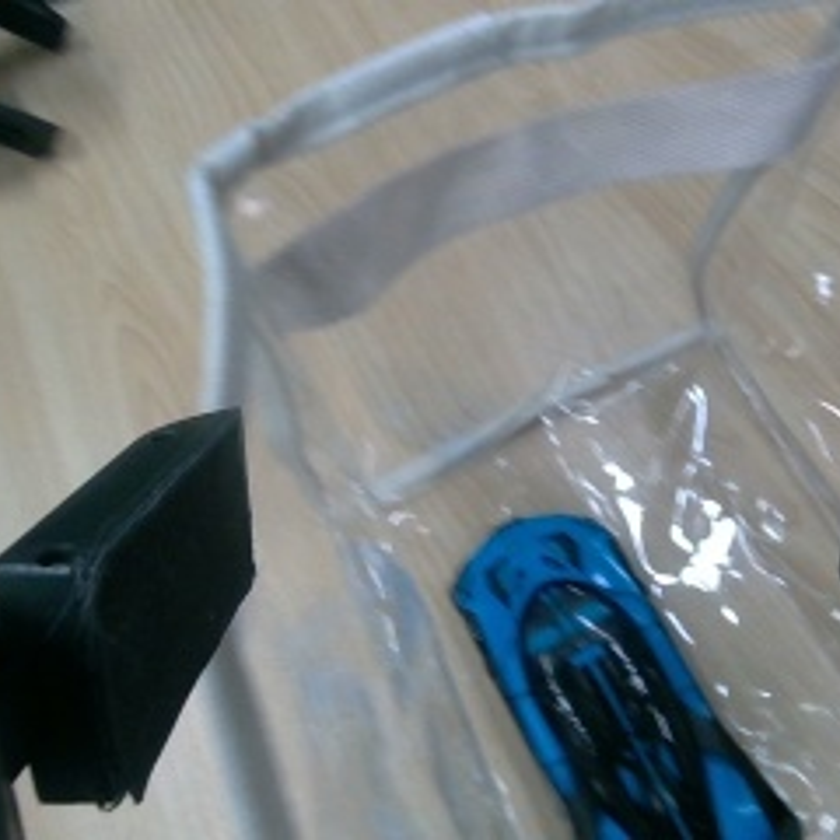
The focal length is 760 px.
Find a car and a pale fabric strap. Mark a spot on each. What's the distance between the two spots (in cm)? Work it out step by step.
Car: at (607, 673), depth ≈ 27.0 cm
Pale fabric strap: at (554, 173), depth ≈ 22.6 cm
Offset in the image plane ≈ 16.5 cm
Depth offset = 27.0 − 22.6 = 4.4 cm
Straight-line distance = √(offset in the image plane² + depth offset²) = √(16.5² + 4.4²) = 17.1 cm
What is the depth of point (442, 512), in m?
0.330
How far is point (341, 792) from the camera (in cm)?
28.3
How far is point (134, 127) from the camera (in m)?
0.457
